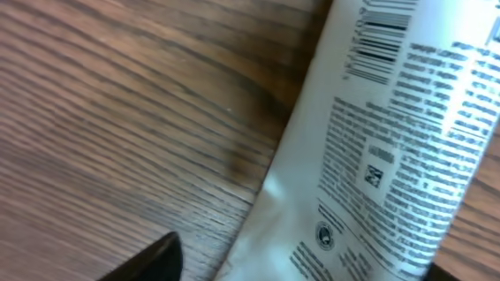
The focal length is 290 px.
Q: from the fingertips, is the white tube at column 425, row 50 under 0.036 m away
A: no
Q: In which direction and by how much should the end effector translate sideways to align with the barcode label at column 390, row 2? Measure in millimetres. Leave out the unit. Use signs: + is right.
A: 25
